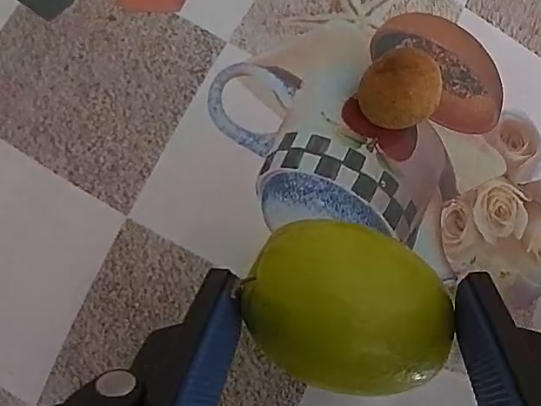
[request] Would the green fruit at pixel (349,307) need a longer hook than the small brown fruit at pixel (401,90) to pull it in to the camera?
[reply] no
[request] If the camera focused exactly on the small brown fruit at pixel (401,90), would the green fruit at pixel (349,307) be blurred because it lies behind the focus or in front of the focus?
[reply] in front of the focus
